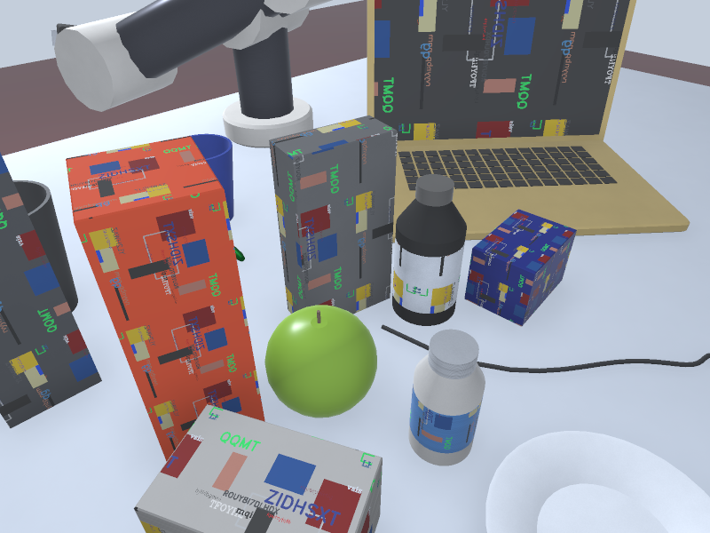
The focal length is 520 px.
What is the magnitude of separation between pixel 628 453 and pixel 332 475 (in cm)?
20.6

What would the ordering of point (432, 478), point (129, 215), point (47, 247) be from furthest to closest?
point (47, 247), point (432, 478), point (129, 215)

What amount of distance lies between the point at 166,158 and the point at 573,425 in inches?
13.05

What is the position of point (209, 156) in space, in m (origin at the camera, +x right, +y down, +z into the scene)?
(-0.170, -0.128, 0.606)

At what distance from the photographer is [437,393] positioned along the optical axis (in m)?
0.319

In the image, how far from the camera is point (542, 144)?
75.0 cm

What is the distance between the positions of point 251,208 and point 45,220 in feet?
0.810

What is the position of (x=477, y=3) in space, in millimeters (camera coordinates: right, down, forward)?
(154, -332, 658)

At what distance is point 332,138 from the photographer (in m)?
0.385

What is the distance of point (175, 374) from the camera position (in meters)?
0.304

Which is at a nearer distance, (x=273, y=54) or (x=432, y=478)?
(x=432, y=478)

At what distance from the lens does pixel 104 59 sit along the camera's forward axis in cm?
65.2

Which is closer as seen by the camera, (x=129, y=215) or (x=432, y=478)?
(x=129, y=215)

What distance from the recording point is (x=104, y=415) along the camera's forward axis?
1.285 feet

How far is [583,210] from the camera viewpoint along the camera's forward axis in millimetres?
603

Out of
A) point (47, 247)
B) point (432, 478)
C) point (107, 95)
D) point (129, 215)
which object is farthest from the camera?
point (107, 95)

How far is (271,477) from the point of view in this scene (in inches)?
11.03

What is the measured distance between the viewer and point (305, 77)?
3.421ft

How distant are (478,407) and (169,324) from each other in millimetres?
195

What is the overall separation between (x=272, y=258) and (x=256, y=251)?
0.023 meters

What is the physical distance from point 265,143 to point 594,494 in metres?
0.612

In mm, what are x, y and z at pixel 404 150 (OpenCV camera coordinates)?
(70, -164, 736)
